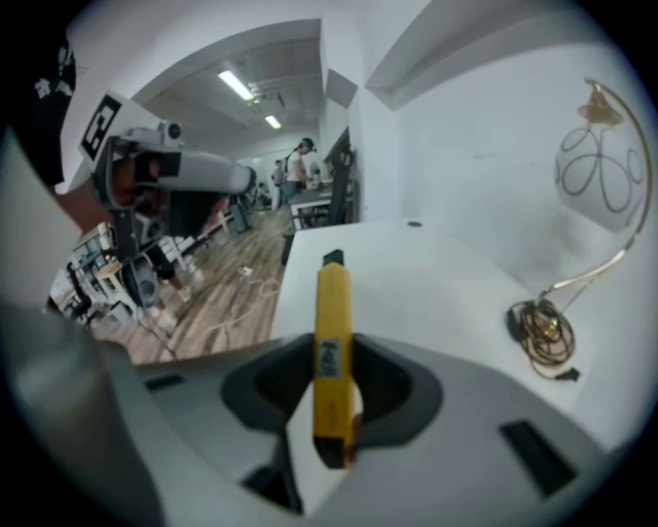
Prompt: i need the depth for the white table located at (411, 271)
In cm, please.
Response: 37 centimeters

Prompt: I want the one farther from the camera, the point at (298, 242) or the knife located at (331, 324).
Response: the point at (298, 242)

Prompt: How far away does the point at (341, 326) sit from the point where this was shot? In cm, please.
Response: 11 centimeters

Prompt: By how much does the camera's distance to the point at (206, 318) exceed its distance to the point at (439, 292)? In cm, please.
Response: 94 centimeters

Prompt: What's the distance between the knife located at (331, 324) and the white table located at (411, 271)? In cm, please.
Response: 33 centimeters

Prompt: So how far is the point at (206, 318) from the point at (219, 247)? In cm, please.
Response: 227 centimeters

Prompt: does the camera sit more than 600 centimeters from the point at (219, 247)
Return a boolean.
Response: false

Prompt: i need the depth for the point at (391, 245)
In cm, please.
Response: 50 centimeters

